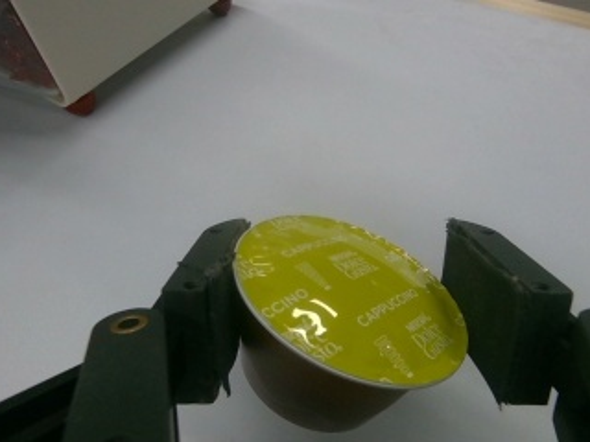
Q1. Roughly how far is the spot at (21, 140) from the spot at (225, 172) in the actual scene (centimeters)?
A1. 10.8 cm

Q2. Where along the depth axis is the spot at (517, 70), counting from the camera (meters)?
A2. 0.238 m

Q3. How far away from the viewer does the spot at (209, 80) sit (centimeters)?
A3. 23.4 cm

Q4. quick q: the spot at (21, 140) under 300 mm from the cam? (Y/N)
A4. Y

